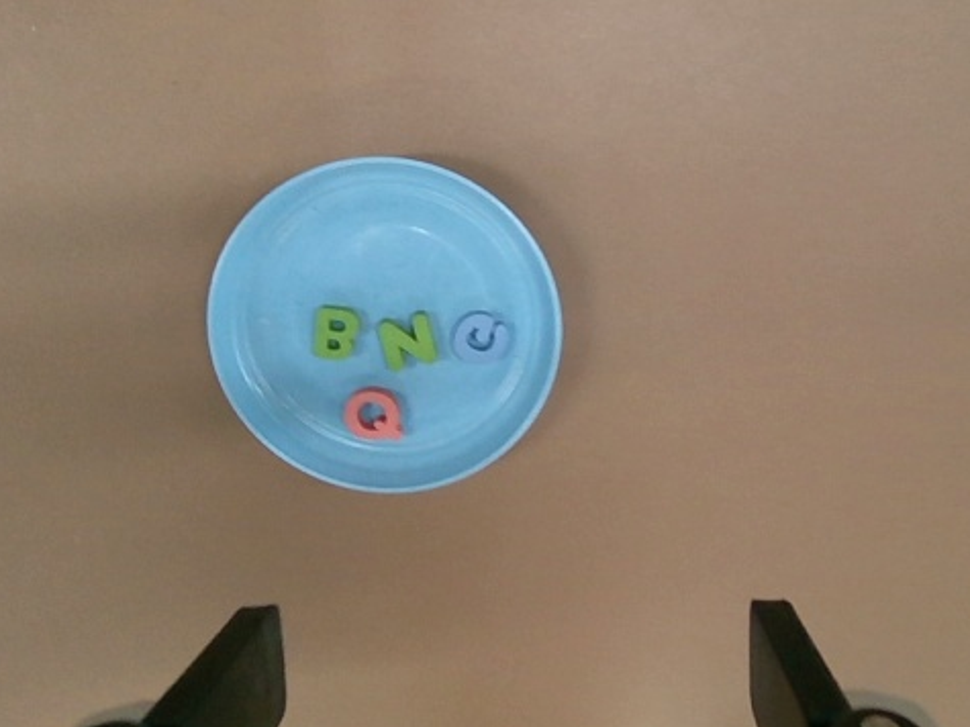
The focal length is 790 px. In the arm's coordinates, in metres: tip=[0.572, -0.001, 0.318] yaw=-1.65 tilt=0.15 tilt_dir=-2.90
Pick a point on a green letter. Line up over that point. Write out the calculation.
Green letter: pixel (421, 344)
Going straight down, the gripper lands at: (517, 291)
Gap right in the picture ≈ -0.058 m
Gap up in the picture ≈ -0.029 m
Picture right, in the arm's axes = (cos(yaw), sin(yaw)) = (cos(-1.65), sin(-1.65)) = (-0.079, -0.997)
Picture up, in the arm's axes = (-sin(yaw), cos(yaw)) = (0.997, -0.079)
Move = gap right × picture right + gap up × picture up = -0.058 × (-0.079, -0.997) + (-0.029) × (0.997, -0.079) = (-0.024, 0.060) m
Target = tip + move = (0.572, -0.001) + (-0.024, 0.060) = (0.548, 0.059) m
Length of the move = √((-0.024)² + 0.060²) = 0.065 m
Lined up before moving (within 0.02 m)? 0.065 ≥ 0.02, so no
